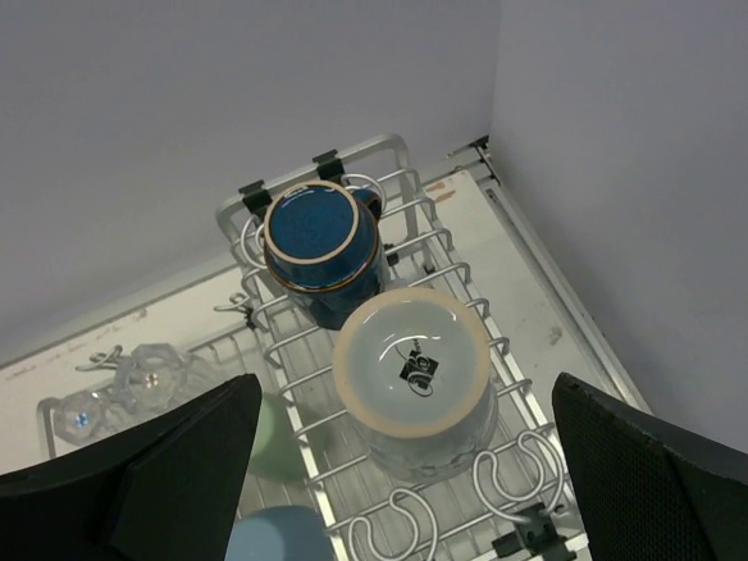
If a scanner swept across the photo starting from its left edge, which would it reach first, the mug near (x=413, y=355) or the light blue tumbler? Return JSON. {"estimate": "the light blue tumbler"}
Moving a pointer leftward across the image, is the mug reached after the light blue tumbler? Return JSON. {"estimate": "no"}
If an editor dragged the two together until they overlapped, respecting occlusion by depth, which of the light blue tumbler or the mug would stay fully visible? Return JSON. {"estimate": "the mug"}
Suppose a laser rangefinder on the camera measures both. Which reflection returns sooner, the mug or the light blue tumbler? Return JSON. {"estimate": "the mug"}
Working up from the photo's lower edge, would the light blue tumbler be met sooner than the mug? Return JSON. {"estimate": "yes"}
